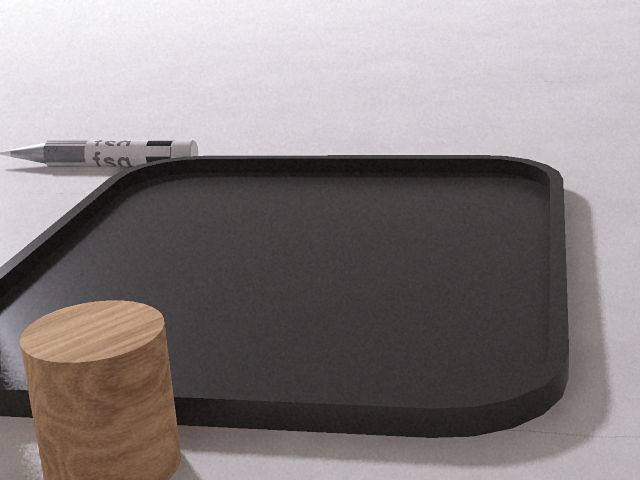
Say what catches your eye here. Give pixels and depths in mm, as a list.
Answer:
- cylinder (102, 392): 350 mm

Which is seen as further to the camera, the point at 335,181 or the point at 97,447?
the point at 335,181

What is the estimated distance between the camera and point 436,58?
1.018m

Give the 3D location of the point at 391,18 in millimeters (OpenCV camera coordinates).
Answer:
(82, -254, 1243)

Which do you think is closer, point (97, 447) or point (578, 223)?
point (97, 447)

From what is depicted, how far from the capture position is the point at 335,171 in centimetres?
68.9

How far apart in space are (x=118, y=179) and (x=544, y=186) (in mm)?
260

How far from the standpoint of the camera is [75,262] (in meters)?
0.568

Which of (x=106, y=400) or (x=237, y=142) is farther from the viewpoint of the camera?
(x=237, y=142)

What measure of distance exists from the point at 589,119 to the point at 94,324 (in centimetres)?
50.6

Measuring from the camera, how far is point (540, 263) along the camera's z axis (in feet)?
1.735

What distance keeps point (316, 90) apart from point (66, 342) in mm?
592

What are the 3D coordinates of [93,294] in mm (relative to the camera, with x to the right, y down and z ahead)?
(-110, 26, 527)

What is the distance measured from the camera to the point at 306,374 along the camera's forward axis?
0.436 metres

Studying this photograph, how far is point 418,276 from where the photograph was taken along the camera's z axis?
0.523m

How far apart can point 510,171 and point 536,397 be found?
0.939ft

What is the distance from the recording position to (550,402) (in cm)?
40.4

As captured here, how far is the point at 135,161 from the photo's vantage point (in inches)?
28.77
